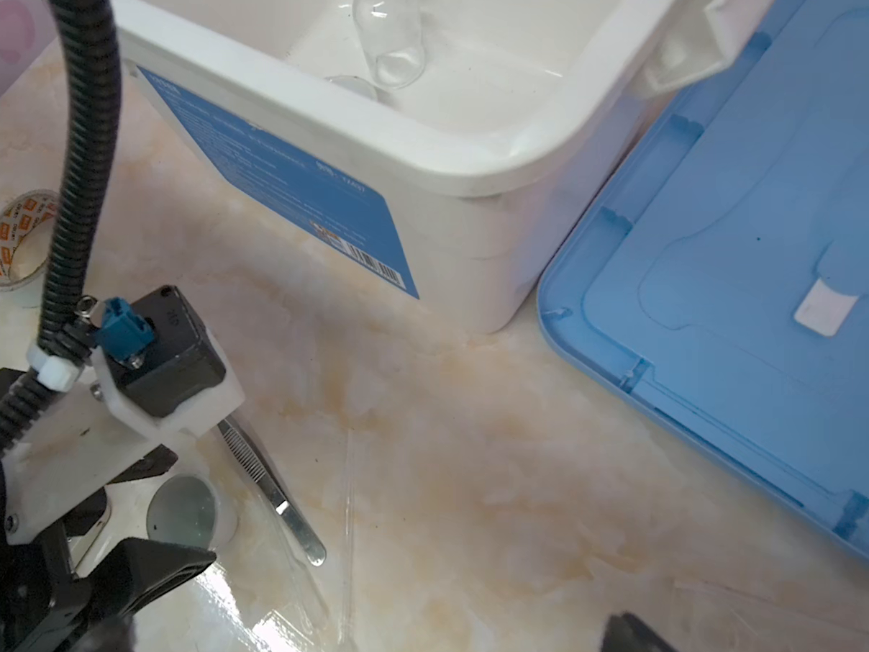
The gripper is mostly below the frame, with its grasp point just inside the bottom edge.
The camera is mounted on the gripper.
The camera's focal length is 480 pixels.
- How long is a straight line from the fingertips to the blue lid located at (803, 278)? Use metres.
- Estimated at 0.298 m.
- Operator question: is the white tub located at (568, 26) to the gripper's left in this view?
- No.
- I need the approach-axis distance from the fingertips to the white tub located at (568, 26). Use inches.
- Approximately 12.2 in.
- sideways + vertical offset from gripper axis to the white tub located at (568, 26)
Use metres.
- Move 0.136 m right and 0.132 m up.
